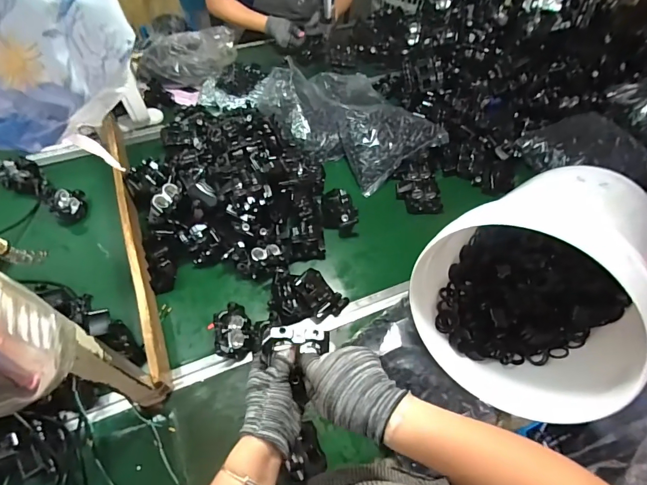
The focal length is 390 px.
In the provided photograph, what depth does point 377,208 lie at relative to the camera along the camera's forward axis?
935 millimetres

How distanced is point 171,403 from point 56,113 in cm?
64.8

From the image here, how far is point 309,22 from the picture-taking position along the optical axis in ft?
3.798

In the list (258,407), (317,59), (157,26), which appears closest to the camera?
(258,407)

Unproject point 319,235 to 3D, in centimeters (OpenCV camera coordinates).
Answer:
(-0.9, -1.4, 85.1)

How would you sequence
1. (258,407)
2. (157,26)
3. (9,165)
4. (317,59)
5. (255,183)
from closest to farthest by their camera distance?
(258,407) < (255,183) < (9,165) < (317,59) < (157,26)

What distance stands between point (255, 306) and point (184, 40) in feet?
2.604

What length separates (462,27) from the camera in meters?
1.098

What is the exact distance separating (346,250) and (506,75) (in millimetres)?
648

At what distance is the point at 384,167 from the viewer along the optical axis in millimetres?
935

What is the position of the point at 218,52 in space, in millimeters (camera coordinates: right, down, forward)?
(-287, -520, 1055)

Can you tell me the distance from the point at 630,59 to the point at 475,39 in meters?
0.595

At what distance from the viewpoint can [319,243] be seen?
84.9 centimetres

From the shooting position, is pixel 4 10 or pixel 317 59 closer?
pixel 4 10

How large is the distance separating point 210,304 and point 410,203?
1.695ft

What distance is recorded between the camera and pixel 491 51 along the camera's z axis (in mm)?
1006

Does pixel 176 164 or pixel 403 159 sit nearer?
pixel 176 164

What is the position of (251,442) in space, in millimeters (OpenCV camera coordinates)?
(-75, 207, 400)

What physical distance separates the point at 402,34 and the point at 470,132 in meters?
0.413

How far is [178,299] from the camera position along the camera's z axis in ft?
2.575

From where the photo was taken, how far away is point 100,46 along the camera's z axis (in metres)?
0.170

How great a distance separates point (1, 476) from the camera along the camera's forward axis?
618mm

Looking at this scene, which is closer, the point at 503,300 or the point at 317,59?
the point at 503,300
